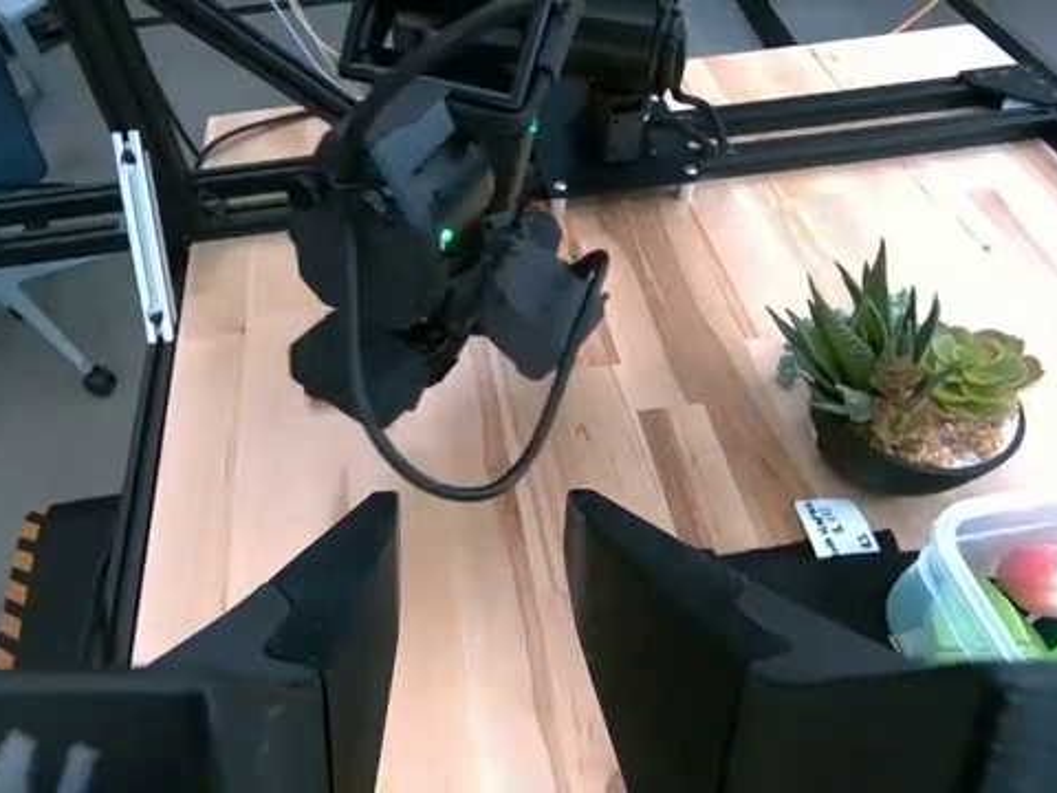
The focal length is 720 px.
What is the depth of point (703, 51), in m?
2.359
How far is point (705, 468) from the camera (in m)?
0.439
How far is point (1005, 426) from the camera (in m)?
0.373
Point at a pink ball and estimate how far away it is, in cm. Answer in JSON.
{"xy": [1042, 571], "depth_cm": 32.8}
